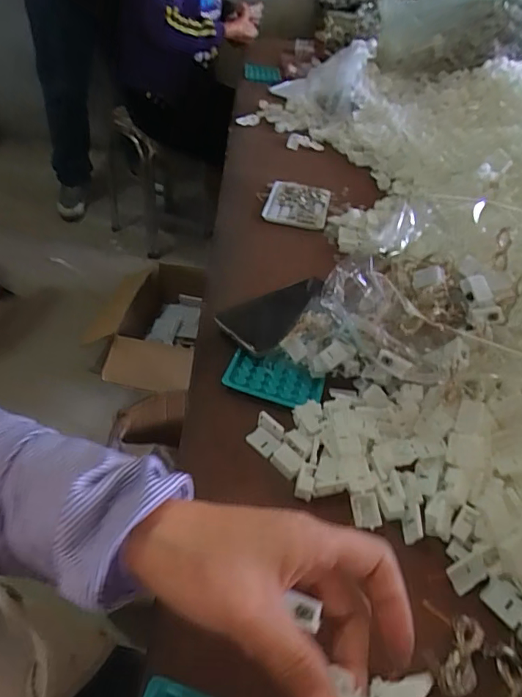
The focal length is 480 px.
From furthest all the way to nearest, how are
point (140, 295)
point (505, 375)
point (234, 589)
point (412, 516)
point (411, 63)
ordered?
point (140, 295) → point (411, 63) → point (505, 375) → point (412, 516) → point (234, 589)

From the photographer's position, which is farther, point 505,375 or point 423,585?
point 505,375

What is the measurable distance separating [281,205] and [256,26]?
1.145 metres

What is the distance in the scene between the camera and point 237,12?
5.486 feet

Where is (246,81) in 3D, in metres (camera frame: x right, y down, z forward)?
(-0.041, -0.759, 1.352)

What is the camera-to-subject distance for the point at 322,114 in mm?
1071

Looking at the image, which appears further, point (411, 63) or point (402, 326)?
point (411, 63)

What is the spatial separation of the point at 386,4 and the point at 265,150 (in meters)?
0.949

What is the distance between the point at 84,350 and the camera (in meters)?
1.529

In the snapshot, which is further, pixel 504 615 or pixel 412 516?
pixel 412 516

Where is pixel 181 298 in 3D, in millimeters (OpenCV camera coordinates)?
(-280, -177, 1676)

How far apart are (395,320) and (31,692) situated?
39.4cm

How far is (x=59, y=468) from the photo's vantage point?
0.265m

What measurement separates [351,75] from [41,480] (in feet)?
3.572

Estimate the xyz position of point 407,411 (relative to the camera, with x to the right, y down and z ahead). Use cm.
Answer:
(13.2, 5.7, 42.9)

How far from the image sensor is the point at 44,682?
0.294 metres

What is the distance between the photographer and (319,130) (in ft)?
3.467

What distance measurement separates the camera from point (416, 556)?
36.8 cm

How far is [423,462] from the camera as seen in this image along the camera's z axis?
0.407 meters

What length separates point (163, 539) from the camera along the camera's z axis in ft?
0.750

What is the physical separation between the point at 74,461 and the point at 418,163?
32.09 inches

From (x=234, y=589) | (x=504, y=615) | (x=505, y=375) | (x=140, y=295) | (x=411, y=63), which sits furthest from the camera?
(x=140, y=295)

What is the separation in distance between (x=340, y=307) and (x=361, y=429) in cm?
10.9
